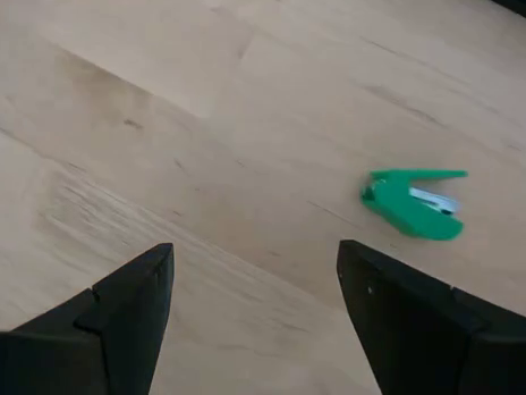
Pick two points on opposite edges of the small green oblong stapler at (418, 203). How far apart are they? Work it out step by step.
Actual size ≈ 3.8 cm
Opposite edges: (363, 202), (458, 205)
Apparent size = √((458 - 363)² + (205 - 202)²) = 95 px
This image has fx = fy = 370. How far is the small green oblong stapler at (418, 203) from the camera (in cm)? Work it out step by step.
Depth = focal length × actual size / apparent size = 370 × 3.8 / 95 = 14.8 cm
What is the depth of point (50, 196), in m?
0.165
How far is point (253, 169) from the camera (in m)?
0.165
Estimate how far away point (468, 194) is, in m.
0.164
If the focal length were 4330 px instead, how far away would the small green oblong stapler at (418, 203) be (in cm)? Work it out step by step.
Depth = focal length × actual size / apparent size = 4330 × 3.8 / 95 = 173.2 cm
